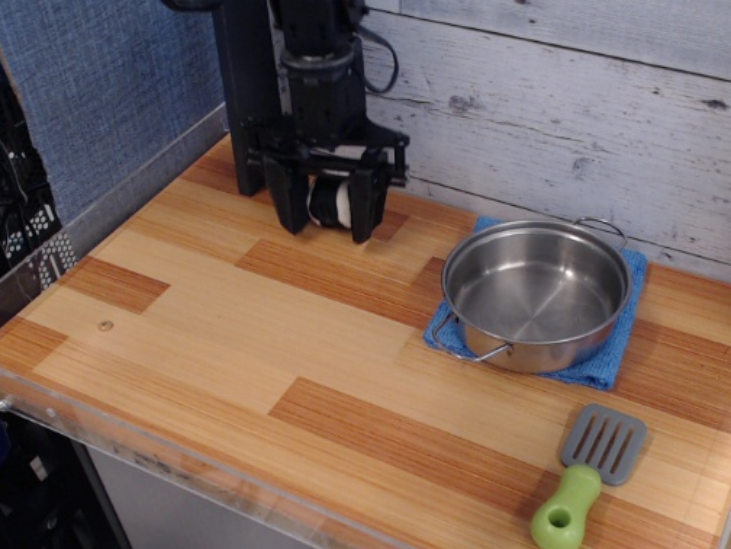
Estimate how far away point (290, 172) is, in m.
0.520
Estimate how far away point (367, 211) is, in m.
0.517
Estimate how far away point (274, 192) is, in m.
0.529
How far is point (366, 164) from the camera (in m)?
0.505
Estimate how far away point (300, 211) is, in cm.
55.0
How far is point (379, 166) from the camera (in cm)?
50.9
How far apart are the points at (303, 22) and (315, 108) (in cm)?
4.7
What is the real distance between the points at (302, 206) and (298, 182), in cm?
1.6
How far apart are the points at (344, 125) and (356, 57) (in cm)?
3.9
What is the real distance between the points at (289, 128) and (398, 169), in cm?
6.8
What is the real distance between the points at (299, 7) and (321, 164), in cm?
9.3
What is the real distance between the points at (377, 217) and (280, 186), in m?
0.063
